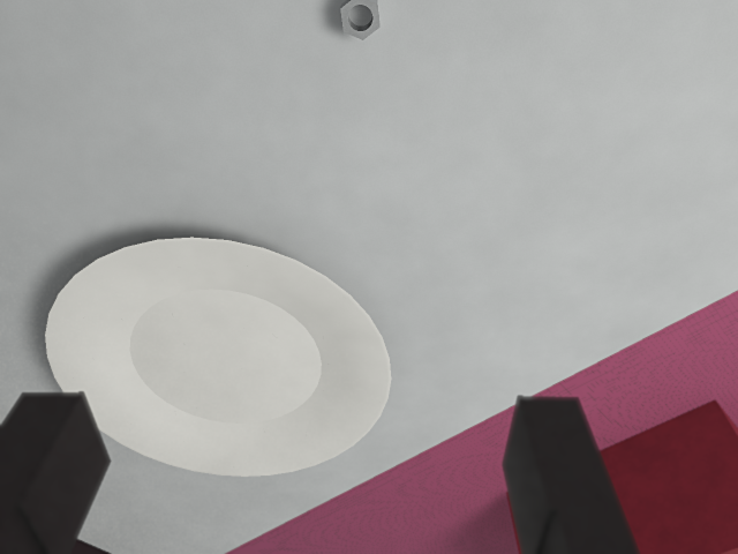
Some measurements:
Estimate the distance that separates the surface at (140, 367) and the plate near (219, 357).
6.7 centimeters
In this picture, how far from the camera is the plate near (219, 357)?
45.6 centimeters
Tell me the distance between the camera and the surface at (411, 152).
35.4 centimeters
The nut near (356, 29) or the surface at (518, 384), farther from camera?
The surface at (518, 384)
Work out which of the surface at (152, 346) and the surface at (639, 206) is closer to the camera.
The surface at (639, 206)
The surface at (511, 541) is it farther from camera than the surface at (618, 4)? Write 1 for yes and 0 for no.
1
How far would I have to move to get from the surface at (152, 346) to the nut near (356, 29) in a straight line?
28.6 centimeters
